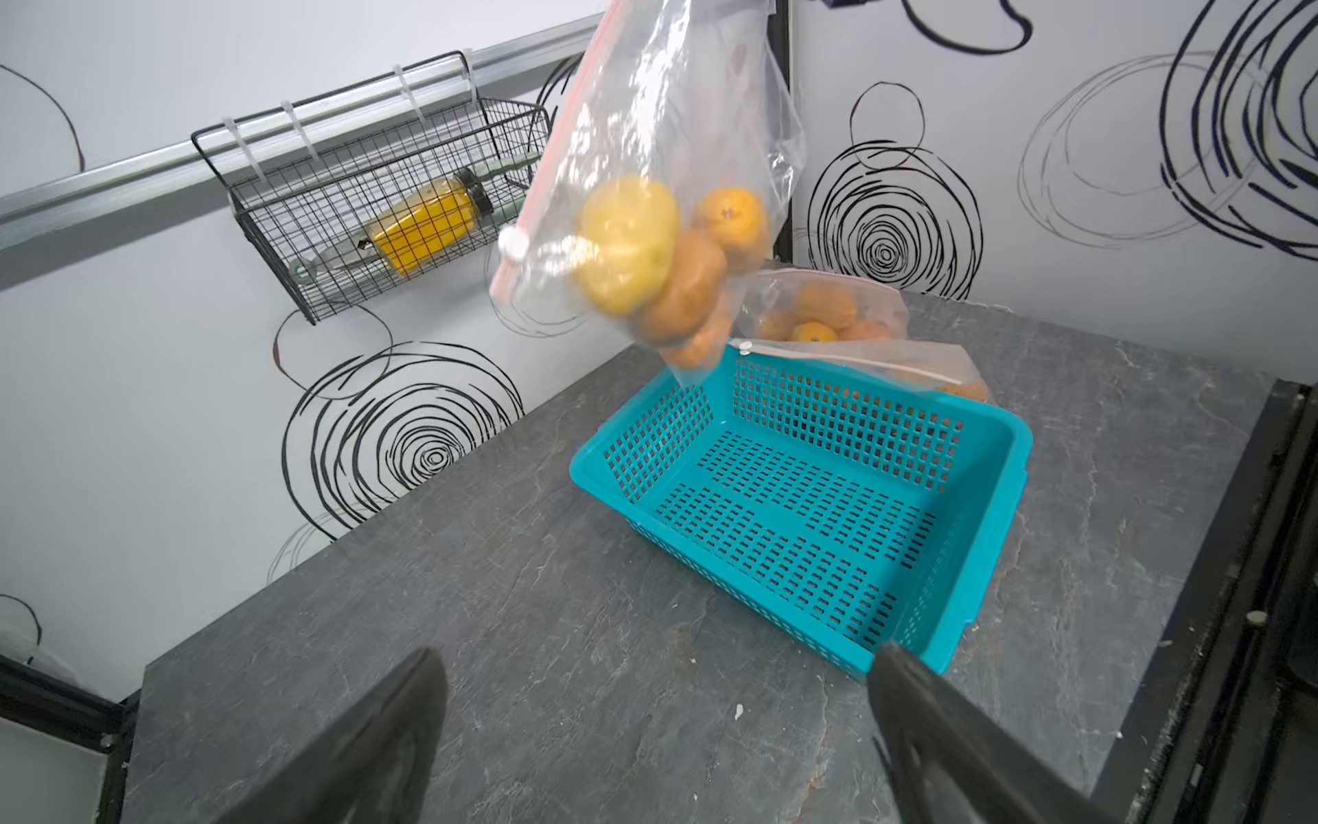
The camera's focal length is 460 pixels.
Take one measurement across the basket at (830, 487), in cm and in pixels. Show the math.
Real size: about 35.4 cm
Opposite edges: (605, 423), (994, 567)
Size in pixels = sqrt((994 - 605)^2 + (567 - 423)^2) = 415 px
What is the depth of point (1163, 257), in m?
0.549
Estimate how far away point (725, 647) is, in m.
0.413
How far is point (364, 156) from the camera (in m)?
0.483
